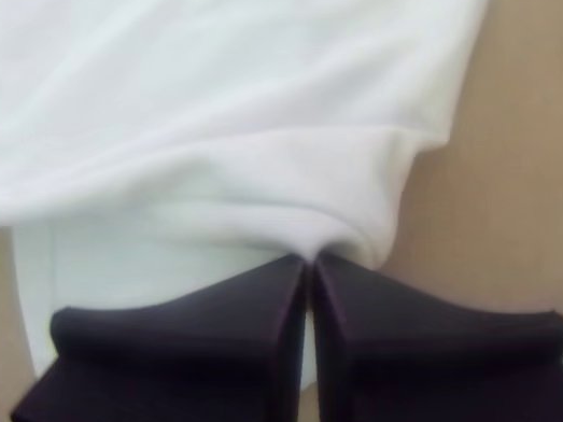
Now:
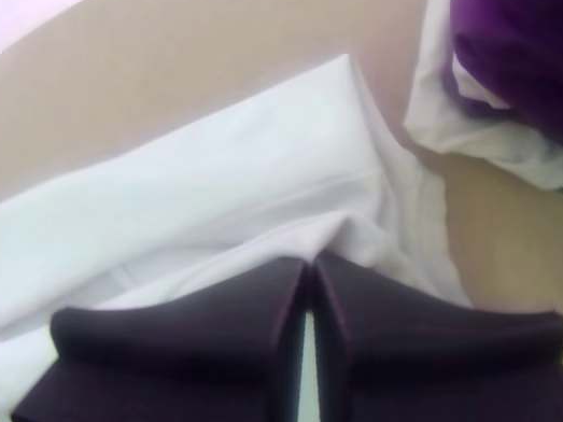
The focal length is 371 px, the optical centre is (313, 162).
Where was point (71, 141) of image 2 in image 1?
out of view
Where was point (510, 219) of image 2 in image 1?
out of view
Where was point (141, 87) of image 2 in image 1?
out of view
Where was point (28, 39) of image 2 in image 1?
out of view
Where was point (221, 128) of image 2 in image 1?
out of view
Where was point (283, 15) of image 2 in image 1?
out of view
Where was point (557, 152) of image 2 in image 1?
out of view
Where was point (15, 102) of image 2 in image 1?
out of view
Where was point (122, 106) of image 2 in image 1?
out of view
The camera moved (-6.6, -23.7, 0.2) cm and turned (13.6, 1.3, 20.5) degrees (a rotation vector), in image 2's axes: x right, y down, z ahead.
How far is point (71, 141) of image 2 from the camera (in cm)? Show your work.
In image 1: out of view, so can't triangulate
Depth ≈ 23.9 cm
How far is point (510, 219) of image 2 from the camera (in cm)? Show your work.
In image 1: out of view, so can't triangulate
Depth ≈ 22.8 cm
